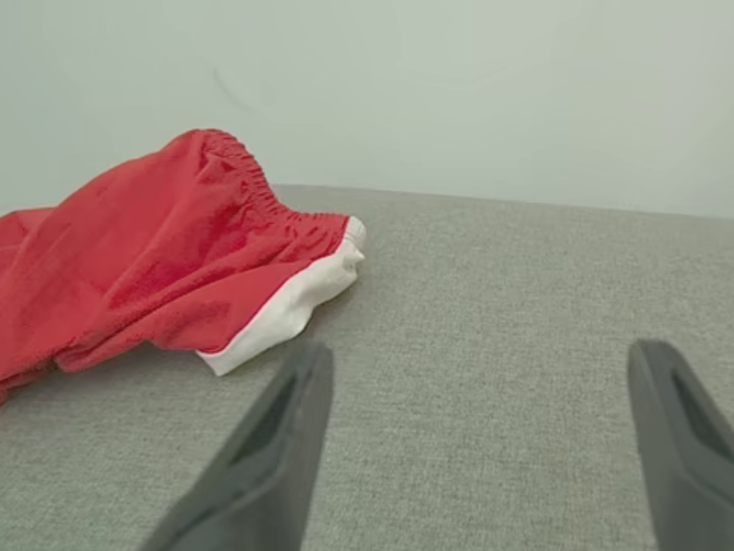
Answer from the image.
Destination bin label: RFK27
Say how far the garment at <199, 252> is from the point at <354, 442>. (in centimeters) 11.0cm.
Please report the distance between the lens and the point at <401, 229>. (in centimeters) 42.3cm.
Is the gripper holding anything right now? No, it's empty
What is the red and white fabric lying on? A grey textured surface
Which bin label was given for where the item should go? The item should go to the bin labelled RFK27.
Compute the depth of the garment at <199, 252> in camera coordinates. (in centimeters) 31.9cm.
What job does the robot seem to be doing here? Possibly picking up or folding cloth
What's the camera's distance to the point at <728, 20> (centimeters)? 53.5cm.
